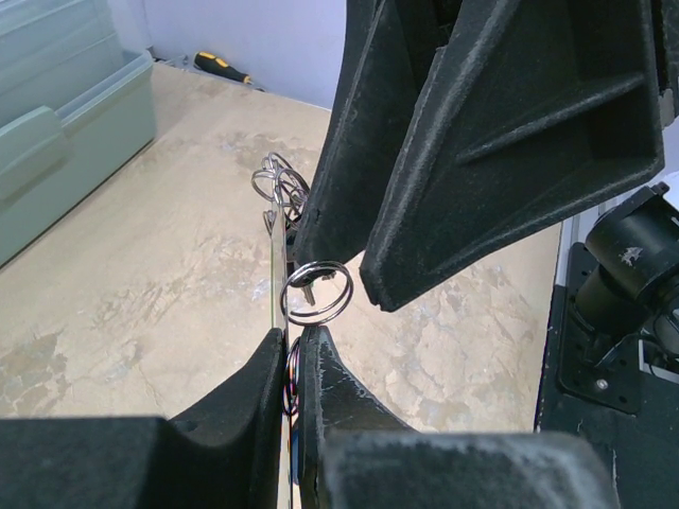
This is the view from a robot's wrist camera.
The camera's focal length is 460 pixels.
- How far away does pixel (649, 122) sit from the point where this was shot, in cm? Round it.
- About 11 cm
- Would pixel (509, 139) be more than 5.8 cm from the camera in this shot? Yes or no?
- Yes
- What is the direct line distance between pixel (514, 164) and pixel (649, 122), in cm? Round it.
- About 3 cm
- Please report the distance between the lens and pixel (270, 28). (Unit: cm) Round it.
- About 72 cm
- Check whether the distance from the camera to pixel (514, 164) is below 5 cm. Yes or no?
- No
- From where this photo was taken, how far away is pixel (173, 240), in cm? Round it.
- About 51 cm
